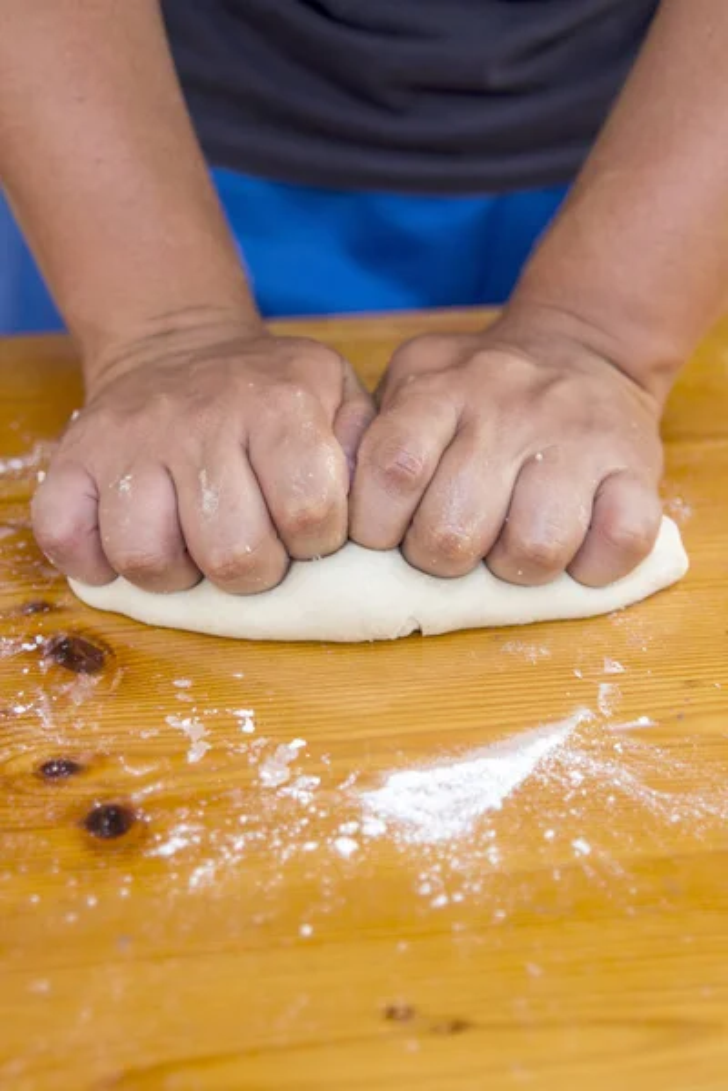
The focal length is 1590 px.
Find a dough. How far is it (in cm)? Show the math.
Location: (383, 600)
Endpoints: (88, 600), (683, 573)
Size in the image = sqrt((683 - 88)^2 + (600 - 573)^2) = 596 px
True size ≈ 17.8 cm
Distance from the camera = focal length * true size / size in the image = 1590 * 17.8 / 596 = 47.5 cm
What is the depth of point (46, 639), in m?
0.482
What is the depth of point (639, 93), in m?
0.527
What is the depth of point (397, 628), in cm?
47.5
